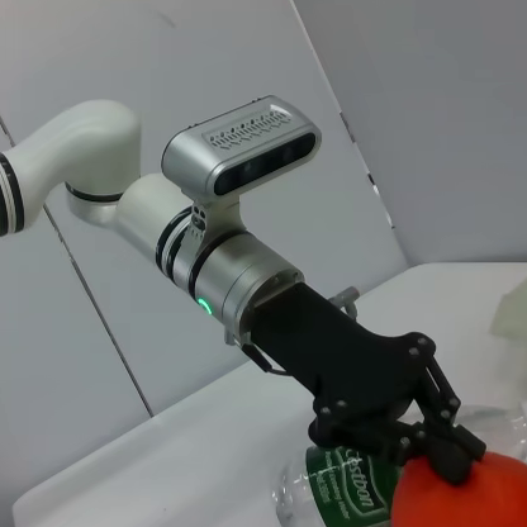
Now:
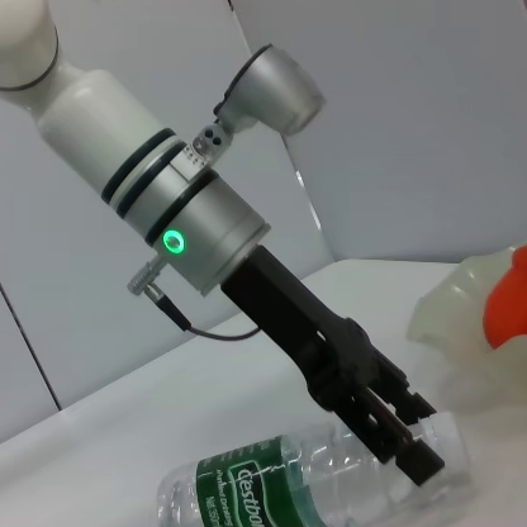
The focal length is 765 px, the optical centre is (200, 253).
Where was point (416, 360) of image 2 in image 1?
[500, 353]
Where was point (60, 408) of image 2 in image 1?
[151, 414]
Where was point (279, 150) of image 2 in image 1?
[353, 157]
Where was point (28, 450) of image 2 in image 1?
[125, 452]
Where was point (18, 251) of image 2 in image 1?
[108, 265]
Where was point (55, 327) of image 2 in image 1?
[143, 336]
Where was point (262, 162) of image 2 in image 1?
[335, 172]
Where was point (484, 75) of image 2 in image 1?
out of view
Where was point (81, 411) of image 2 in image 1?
[172, 415]
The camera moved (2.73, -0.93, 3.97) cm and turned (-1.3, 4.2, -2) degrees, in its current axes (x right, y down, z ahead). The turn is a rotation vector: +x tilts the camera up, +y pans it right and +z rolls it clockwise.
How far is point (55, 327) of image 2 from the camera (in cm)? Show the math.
Match in image 1: (143, 336)
Lens distortion: small
With the camera's turn undone = (143, 336) rotated by (1.3, -4.2, 2) degrees = (84, 316)
Disparity in x = 84 - 55 = 29 px
Pixels from centre = 84 - 200 = -116 px
Depth = (focal length * move right - pixels from centre * move ahead) / disparity = (765 * 2.73 - (-116) * 3.97) / 29 = (2088.45 - (-460.52)) / 29 = 2548.97 / 29 = 87.9 cm
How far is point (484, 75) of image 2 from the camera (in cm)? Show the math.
Match in image 1: out of view, so can't triangulate
Estimated depth ≈ 69.1 cm
